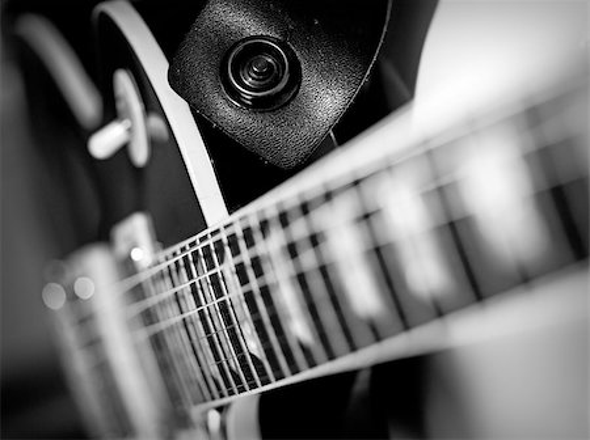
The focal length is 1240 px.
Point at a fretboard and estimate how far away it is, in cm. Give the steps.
Pixel: (373, 249)
Opposite edges: (152, 343), (585, 155)
Apparent span = sqrt((585 - 152)^2 + (343 - 155)^2) = 472 px
True span ≈ 16.0 cm
Depth = focal length * true span / apparent span = 1240 * 16.0 / 472 = 42.0 cm
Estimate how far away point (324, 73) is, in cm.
43.3
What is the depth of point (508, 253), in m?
0.397
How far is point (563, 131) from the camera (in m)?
0.388
